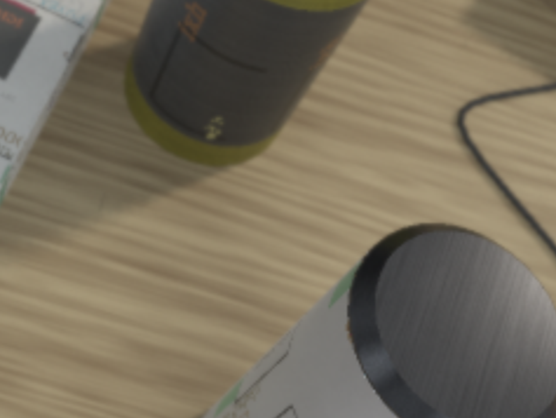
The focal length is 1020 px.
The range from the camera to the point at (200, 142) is 0.368 metres.
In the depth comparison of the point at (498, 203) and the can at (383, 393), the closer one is the can at (383, 393).
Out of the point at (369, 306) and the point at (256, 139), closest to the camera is the point at (369, 306).
